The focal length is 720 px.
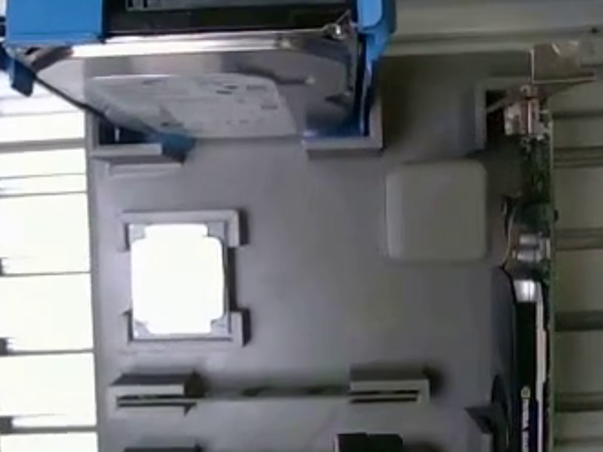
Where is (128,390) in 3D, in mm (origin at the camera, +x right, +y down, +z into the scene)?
(-78, 75, 323)

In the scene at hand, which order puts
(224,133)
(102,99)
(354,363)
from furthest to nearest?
(354,363) → (224,133) → (102,99)

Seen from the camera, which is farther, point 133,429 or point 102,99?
point 133,429

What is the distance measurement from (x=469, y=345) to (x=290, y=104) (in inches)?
5.81

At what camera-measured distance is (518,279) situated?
27.3 cm

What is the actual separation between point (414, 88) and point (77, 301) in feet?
0.636

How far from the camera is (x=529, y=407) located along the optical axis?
264 mm

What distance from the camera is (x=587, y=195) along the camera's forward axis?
1.121ft

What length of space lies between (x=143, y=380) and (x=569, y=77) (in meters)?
0.227

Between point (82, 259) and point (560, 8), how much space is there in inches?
10.29

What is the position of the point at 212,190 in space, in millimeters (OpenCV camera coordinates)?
(-43, -17, 345)

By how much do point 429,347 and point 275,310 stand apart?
7.5 cm

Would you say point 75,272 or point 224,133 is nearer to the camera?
point 224,133

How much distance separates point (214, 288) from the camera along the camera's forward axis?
1.086 feet

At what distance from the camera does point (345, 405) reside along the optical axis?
0.339 meters

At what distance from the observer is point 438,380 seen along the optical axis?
33.7 centimetres

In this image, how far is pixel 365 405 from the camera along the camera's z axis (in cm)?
33.7

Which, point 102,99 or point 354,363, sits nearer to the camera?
point 102,99

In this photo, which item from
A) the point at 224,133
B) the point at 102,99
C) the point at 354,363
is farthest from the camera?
the point at 354,363

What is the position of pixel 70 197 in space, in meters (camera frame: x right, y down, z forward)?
(-0.114, -0.014, 0.355)

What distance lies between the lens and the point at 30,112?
14.16 inches

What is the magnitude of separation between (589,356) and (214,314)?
0.181 metres

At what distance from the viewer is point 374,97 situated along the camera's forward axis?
303 millimetres
